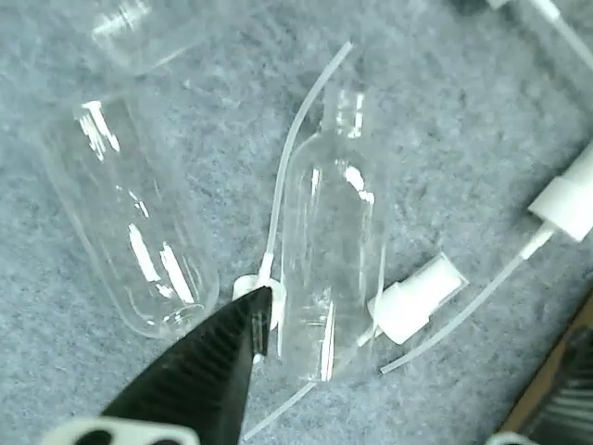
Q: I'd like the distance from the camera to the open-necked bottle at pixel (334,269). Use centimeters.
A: 19 cm
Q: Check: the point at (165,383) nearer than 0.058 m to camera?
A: No
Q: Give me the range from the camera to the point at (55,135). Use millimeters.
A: 173 mm
